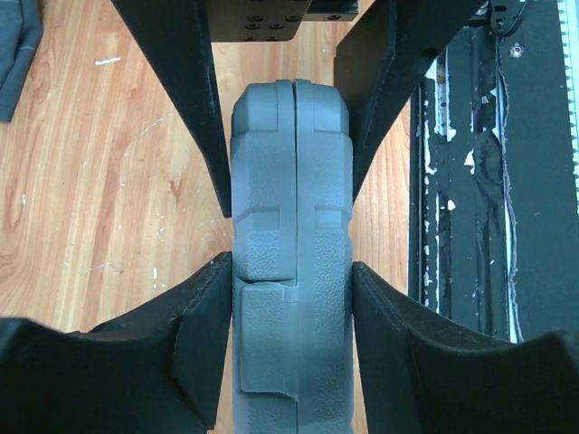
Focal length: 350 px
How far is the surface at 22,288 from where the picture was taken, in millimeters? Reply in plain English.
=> The surface at 22,288 sits 311 millimeters from the camera.
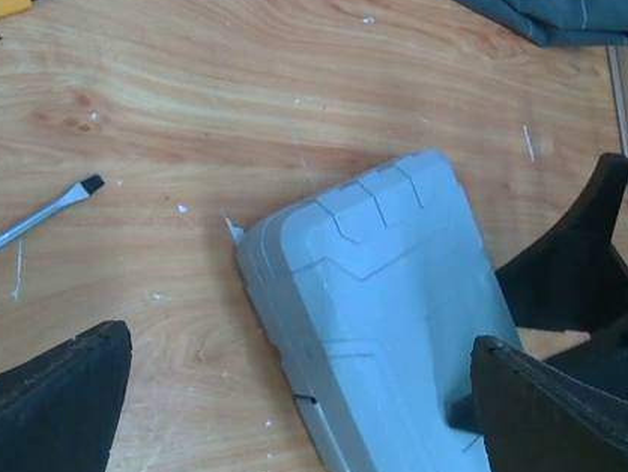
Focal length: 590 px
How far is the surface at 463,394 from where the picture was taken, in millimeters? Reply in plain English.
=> The surface at 463,394 sits 267 millimeters from the camera.
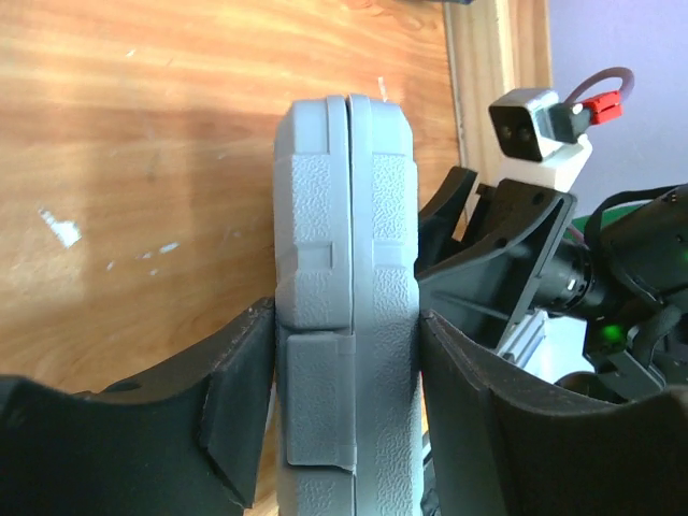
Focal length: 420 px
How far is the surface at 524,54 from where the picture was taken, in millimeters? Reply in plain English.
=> The surface at 524,54 sits 583 millimeters from the camera.
